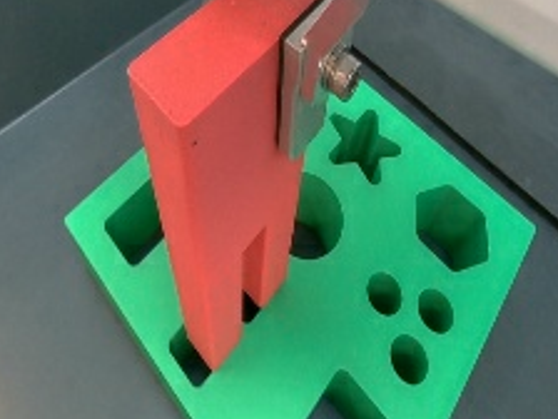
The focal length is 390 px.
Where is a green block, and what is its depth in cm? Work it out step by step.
Position in the image: (409, 260)
Edges: (174, 393), (485, 185)
Size in pixels = √((485 − 174)² + (393 − 185)²) = 374 px
True size ≈ 23.9 cm
Depth = focal length × true size / size in pixels = 390 × 23.9 / 374 = 24.9 cm
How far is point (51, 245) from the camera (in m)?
0.30
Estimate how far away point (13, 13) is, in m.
0.32
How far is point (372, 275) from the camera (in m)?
0.25
